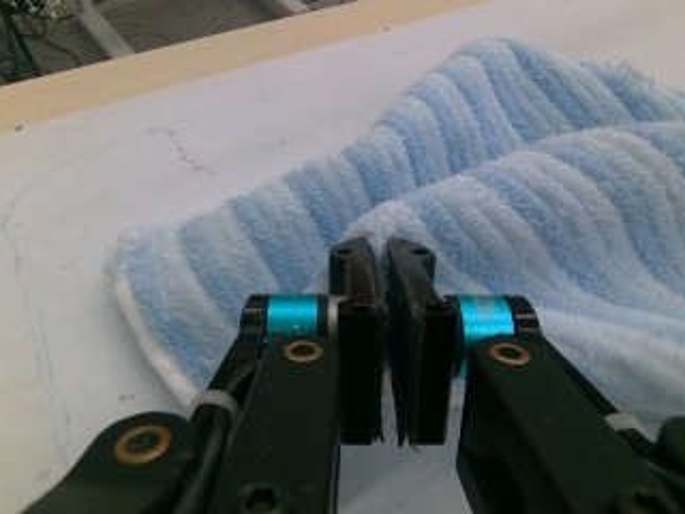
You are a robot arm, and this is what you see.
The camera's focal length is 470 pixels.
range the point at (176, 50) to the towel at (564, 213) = 0.235 m.
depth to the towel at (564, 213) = 0.139 m.
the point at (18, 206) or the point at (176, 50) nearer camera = The point at (18, 206).
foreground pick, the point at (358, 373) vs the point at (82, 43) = The point at (358, 373).
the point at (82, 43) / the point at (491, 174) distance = 1.563 m.
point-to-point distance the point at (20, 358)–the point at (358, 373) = 0.116 m.
